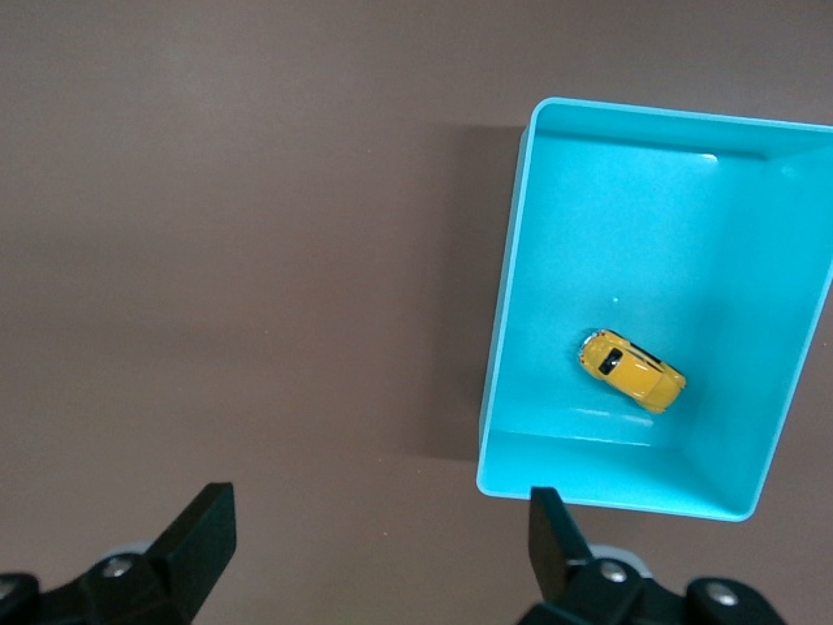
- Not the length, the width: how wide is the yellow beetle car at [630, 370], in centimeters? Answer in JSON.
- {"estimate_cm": 4.4}
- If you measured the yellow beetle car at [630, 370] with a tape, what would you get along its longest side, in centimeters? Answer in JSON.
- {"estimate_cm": 10.1}
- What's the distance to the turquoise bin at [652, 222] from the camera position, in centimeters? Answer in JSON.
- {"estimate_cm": 46.7}
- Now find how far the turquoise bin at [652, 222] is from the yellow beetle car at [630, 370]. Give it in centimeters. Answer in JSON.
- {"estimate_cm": 14.0}
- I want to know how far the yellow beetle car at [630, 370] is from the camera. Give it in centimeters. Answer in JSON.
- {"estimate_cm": 47.1}
